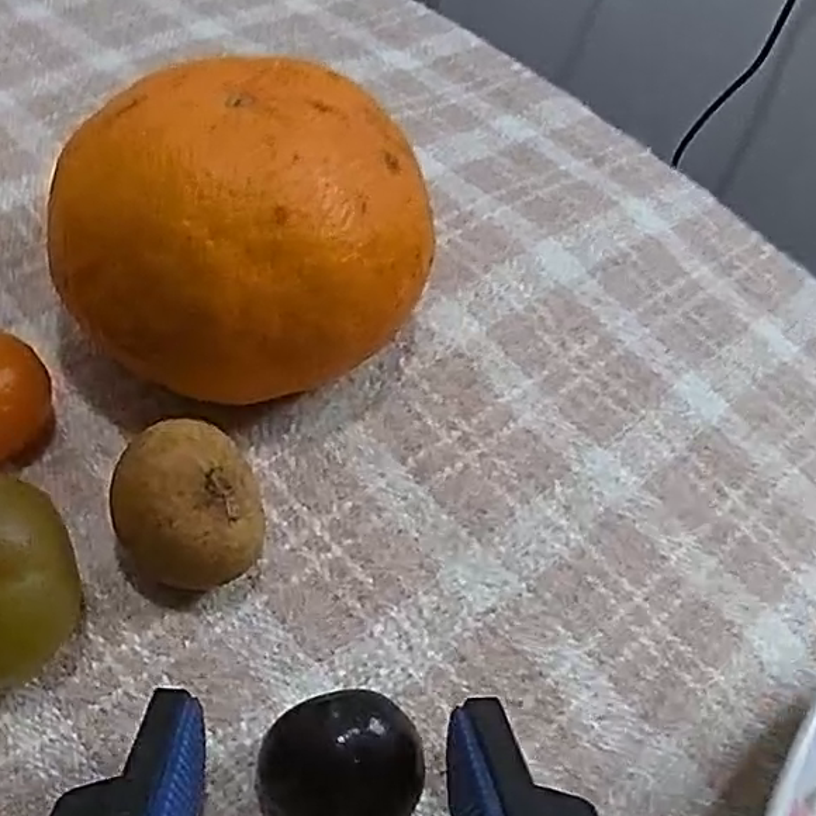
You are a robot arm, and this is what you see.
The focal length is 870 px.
### Compared with the orange near <242, 224>, is the brown fruit near <180, 497> the object that calls for a narrower grip from the robot hand?
yes

### If the photo is revealed on screen with a downward wipe, which of the brown fruit near <180, 497> or the orange near <242, 224> shows up first?
the orange

### If the brown fruit near <180, 497> were laid flat and centered on top of the orange near <242, 224>, would it overhang the edges?
no

